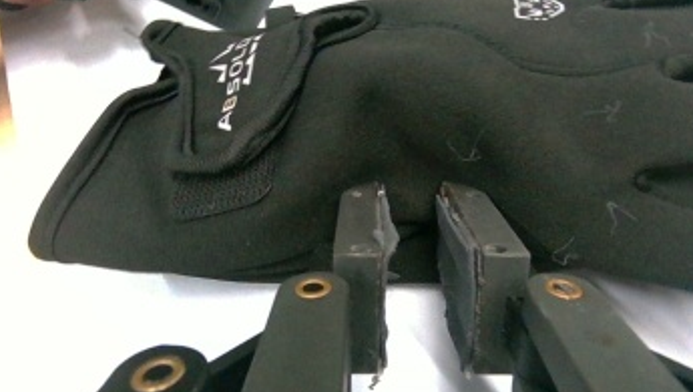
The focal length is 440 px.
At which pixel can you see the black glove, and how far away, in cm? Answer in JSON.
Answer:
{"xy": [450, 85], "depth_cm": 9.3}

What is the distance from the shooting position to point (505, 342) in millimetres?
76

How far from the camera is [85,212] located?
124 mm

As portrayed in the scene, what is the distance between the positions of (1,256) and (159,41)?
9.8 centimetres

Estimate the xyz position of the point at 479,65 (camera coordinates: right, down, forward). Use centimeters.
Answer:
(2.9, -2.9, 9.5)

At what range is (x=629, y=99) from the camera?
0.302 feet

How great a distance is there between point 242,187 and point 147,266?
35 mm

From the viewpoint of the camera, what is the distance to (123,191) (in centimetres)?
12.3

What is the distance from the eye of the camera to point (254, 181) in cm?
10.4

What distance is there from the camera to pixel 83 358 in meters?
0.14

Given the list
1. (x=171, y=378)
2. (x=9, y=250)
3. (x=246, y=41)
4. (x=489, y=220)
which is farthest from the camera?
(x=9, y=250)

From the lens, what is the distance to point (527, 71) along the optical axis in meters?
0.10

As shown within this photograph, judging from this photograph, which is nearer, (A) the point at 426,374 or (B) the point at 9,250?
(A) the point at 426,374

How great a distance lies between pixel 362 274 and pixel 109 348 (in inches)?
4.09

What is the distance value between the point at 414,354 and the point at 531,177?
55 mm

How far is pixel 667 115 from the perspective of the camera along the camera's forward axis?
0.09 m

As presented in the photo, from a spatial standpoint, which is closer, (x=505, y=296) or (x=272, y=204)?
(x=505, y=296)

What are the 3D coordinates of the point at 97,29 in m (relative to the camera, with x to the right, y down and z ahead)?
(-0.119, -0.080, 0.216)
